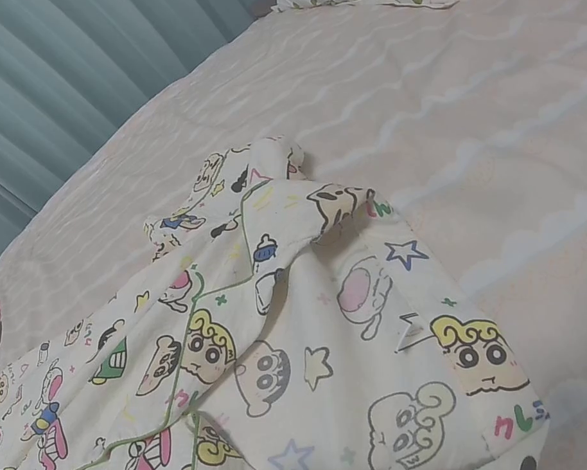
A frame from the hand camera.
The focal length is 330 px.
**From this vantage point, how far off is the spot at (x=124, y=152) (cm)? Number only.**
82.6

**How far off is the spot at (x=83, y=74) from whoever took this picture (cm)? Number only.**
118.2

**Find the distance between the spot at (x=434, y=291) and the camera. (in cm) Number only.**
17.5

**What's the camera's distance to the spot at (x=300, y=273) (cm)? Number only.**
19.5

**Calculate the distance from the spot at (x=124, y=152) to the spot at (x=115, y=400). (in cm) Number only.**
77.5

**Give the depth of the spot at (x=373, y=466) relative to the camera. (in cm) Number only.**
11.6

